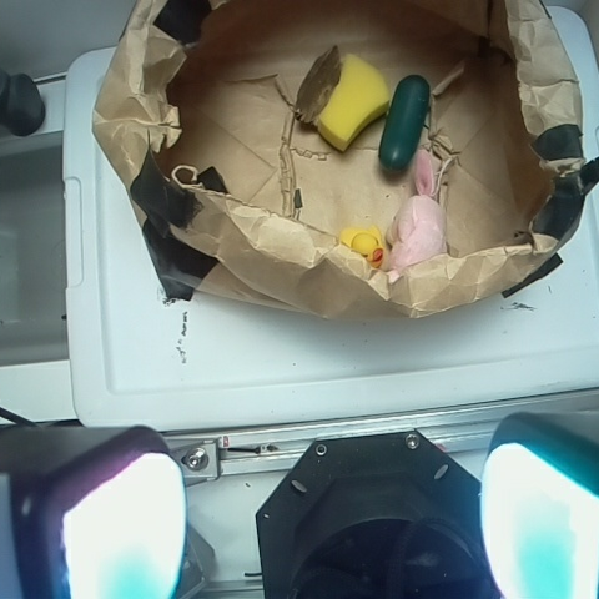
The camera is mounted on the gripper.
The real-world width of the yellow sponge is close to 3.6 cm.
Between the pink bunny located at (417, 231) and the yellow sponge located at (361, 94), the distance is 10.5 cm.
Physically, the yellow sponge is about 6.0 cm in length.
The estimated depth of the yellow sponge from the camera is 27.5 cm.
